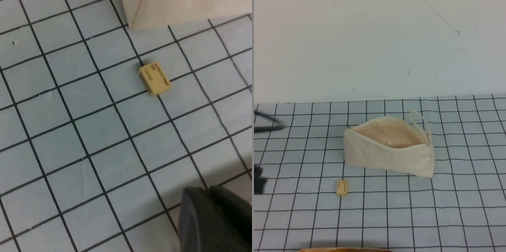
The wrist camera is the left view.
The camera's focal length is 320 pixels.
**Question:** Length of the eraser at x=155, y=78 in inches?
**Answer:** Roughly 1.5 in

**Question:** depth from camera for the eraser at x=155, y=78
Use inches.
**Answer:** Roughly 14.1 in

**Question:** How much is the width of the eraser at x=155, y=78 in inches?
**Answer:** Roughly 1.0 in

